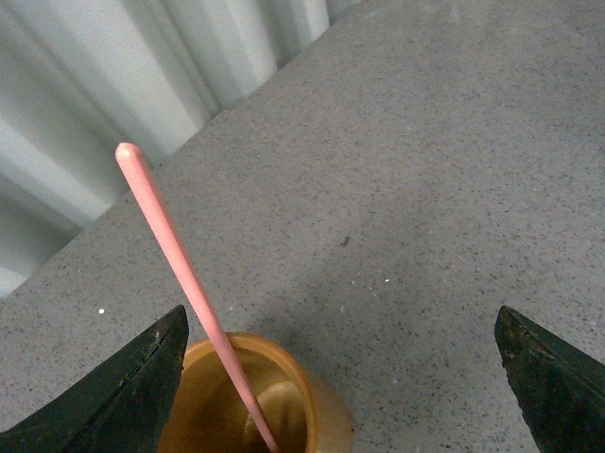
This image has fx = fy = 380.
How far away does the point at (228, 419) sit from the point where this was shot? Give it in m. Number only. 0.226
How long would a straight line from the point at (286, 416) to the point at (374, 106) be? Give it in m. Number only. 0.313
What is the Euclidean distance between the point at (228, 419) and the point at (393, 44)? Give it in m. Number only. 0.432
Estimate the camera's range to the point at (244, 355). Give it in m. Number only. 0.189
